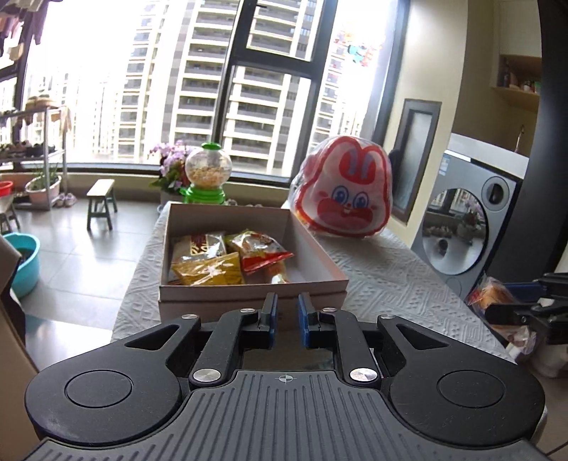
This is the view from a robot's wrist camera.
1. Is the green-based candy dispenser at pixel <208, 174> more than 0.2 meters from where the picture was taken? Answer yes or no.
yes
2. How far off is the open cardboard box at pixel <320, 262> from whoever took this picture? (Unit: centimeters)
The open cardboard box at pixel <320, 262> sits about 34.3 centimeters away.
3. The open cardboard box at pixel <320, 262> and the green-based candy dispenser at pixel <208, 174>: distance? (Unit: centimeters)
Around 25.6 centimeters.
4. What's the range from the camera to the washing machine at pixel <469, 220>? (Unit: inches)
Roughly 48.8 inches.
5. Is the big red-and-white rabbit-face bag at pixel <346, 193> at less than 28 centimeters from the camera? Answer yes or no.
no
